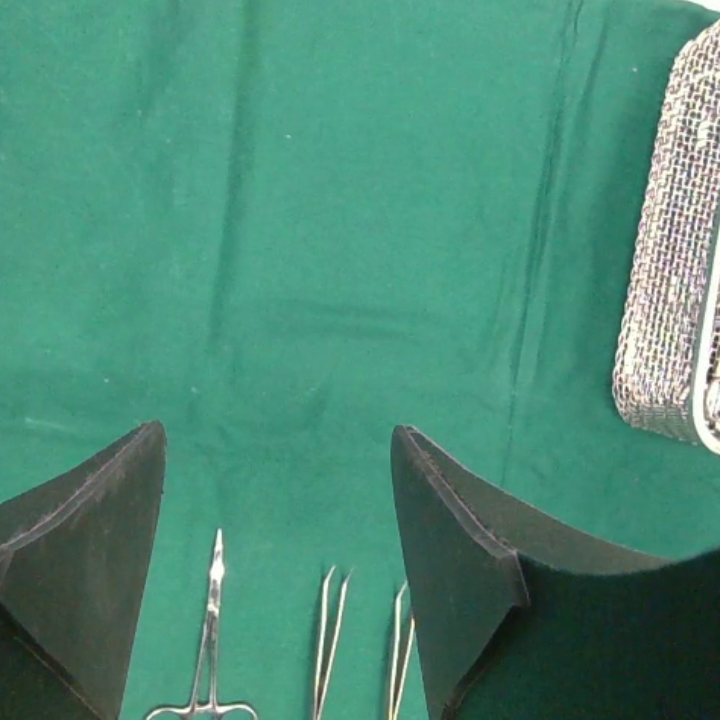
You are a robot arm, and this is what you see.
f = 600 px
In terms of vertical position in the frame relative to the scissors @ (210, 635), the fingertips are further up.
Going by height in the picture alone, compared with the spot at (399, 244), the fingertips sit lower.
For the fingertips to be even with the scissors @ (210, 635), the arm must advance 0.010 m.
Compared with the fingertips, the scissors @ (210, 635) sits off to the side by 0.043 m left.
